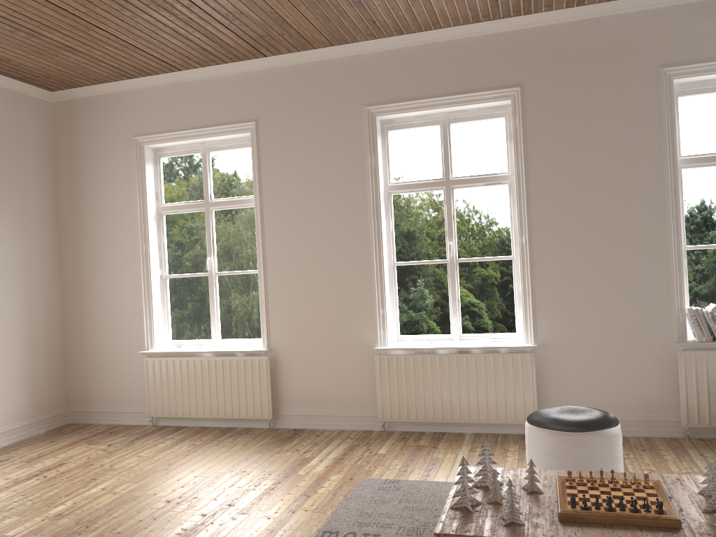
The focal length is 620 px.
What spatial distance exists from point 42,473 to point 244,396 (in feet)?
5.18

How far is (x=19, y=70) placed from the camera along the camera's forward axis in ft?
16.8

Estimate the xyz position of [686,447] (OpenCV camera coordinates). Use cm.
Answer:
(218, 119, 411)

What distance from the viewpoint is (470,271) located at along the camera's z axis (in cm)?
497

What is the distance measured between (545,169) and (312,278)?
6.63 ft

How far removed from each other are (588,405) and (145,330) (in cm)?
377

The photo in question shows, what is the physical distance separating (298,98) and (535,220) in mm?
2157

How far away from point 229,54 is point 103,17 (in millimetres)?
1065

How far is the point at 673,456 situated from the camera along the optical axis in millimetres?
3945

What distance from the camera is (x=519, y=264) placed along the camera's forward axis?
4.69m

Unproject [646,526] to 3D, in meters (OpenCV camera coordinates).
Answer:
(1.06, 0.95, 2.28)

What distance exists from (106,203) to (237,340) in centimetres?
175

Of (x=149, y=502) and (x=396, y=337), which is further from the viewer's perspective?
(x=396, y=337)

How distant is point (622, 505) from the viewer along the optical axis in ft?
7.73

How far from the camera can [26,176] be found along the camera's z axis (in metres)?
5.51

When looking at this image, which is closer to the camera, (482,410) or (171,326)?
(482,410)

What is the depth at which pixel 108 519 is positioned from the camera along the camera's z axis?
135 inches

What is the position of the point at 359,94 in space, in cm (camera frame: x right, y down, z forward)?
(1, -140, 498)

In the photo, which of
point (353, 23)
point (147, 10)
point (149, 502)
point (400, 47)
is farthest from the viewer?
point (400, 47)

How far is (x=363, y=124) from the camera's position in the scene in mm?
4980

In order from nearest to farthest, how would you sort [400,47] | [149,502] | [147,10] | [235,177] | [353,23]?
[149,502]
[147,10]
[353,23]
[400,47]
[235,177]

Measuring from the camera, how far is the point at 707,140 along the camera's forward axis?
4.47m

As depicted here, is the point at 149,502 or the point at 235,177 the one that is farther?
the point at 235,177
